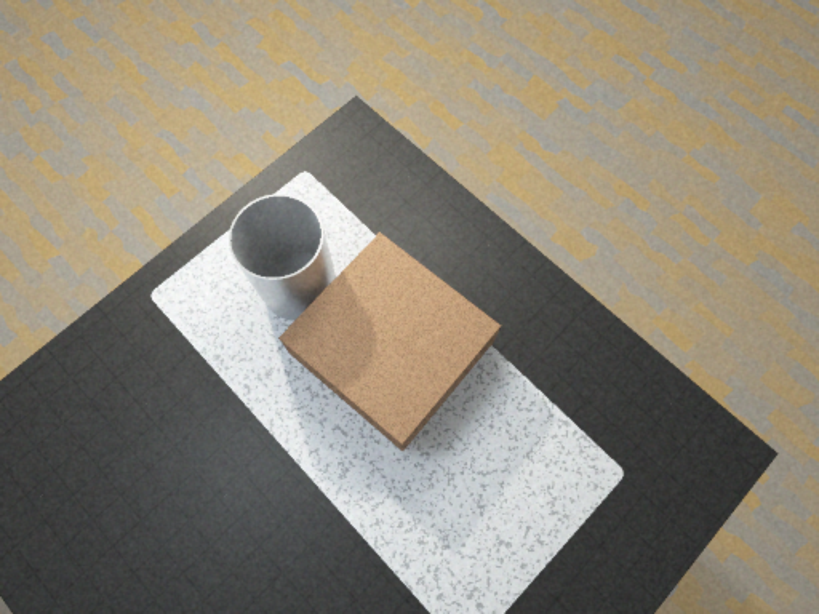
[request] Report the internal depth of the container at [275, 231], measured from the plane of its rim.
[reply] approximately 7 inches
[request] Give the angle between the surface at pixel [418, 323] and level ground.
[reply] approximately 0°
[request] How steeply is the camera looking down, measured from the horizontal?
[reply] approximately 70°
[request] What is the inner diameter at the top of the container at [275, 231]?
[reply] approximately 5 inches
